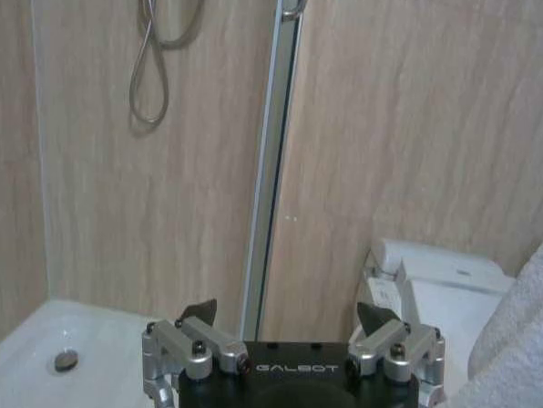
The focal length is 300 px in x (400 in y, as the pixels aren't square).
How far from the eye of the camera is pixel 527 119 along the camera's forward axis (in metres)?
1.073

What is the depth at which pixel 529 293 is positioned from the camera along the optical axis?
324 millimetres

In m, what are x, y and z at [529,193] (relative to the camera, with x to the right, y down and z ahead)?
(0.987, -0.028, 1.128)

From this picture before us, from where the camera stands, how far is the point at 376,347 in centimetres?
13.9

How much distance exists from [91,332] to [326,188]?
0.996 metres

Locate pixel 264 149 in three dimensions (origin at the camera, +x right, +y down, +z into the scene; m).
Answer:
(-0.015, -0.092, 0.669)

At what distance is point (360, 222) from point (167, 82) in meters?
0.804

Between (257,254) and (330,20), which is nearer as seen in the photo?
(257,254)

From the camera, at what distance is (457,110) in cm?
107.0

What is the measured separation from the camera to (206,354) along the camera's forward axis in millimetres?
140

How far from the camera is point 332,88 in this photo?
3.470 ft

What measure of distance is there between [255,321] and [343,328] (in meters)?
0.563

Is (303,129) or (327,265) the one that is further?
(327,265)

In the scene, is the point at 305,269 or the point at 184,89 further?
the point at 305,269

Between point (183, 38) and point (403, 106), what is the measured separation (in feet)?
2.589

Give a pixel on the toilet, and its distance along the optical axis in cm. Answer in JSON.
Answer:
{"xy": [442, 290], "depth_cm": 85.7}

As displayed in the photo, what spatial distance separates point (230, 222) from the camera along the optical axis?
44.73 inches

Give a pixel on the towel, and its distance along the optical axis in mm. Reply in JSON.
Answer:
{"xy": [524, 354], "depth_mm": 286}

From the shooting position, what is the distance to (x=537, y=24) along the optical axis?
1005 millimetres
